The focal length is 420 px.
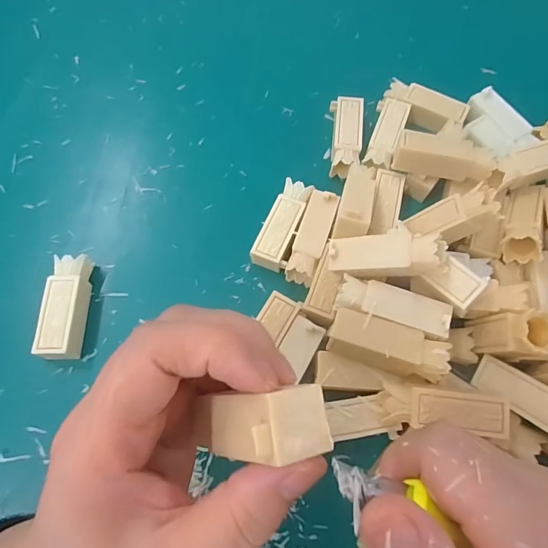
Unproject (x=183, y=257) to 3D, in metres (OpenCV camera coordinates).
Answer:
(-0.061, -0.012, 0.282)

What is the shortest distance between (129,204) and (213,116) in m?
0.097

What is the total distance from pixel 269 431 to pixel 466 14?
0.411 m

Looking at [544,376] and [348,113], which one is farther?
[348,113]

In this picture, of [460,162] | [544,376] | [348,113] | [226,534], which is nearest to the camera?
[226,534]

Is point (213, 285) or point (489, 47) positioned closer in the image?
point (213, 285)

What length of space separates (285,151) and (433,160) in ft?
0.353

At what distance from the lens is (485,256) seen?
262 mm

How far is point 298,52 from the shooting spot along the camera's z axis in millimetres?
344

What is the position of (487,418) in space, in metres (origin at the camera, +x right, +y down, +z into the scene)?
(0.105, 0.070, 0.210)

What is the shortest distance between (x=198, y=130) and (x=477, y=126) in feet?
0.676

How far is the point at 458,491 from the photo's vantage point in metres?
0.128

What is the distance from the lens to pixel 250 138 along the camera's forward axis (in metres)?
0.315

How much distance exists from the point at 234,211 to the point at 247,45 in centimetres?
16.1

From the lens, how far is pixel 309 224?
0.268 metres

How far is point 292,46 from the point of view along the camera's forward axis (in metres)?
0.346

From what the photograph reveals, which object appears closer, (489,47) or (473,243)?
(473,243)

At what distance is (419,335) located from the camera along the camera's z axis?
0.224 metres

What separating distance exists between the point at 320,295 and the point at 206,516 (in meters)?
0.146

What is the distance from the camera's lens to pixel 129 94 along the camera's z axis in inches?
12.96

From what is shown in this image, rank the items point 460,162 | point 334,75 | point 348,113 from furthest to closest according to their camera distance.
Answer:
point 334,75 > point 348,113 > point 460,162

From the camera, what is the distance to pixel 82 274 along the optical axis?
26.0cm

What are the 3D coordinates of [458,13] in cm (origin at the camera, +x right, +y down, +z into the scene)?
(16.8, -23.8, 36.1)
